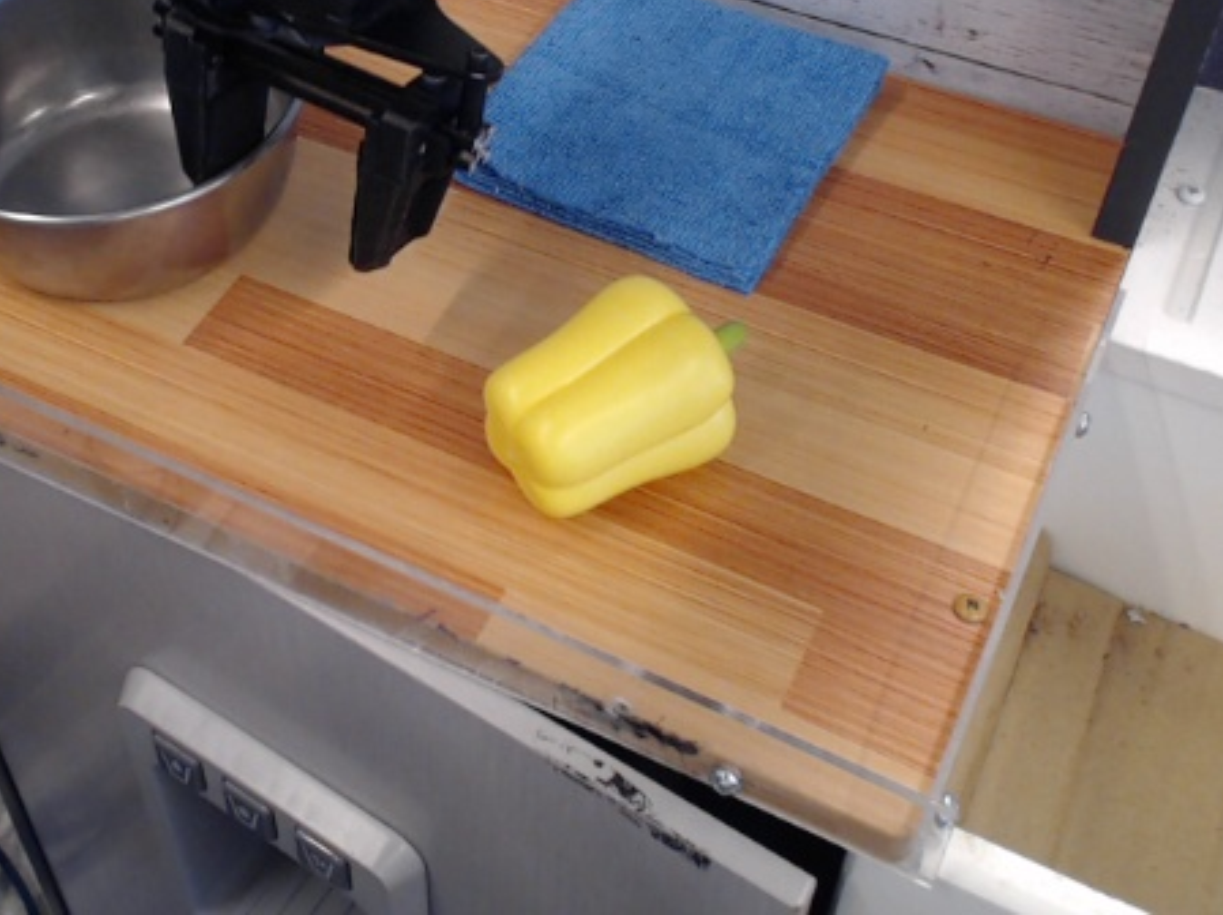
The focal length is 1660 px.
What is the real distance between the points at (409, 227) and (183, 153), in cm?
6.5
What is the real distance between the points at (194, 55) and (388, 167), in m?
0.062
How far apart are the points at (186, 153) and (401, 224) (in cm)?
6.9
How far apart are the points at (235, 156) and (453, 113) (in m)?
0.083
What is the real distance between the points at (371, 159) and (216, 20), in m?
0.061
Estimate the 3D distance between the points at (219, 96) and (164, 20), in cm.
2.6
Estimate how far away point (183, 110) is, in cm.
43.8
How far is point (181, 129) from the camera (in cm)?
44.3
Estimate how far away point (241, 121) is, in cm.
45.5
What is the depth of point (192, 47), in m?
0.426
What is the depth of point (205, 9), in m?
0.430
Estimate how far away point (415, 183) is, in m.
0.408
